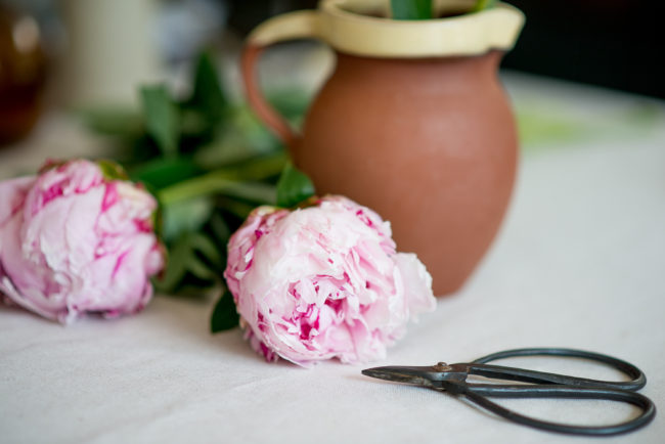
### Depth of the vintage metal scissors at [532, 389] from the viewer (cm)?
51.8

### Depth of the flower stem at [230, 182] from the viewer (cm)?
69.4

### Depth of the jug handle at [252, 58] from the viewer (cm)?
65.7

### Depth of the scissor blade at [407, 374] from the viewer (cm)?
52.4

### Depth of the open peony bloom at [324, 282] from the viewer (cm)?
52.5

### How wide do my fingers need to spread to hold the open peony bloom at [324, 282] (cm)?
10.5

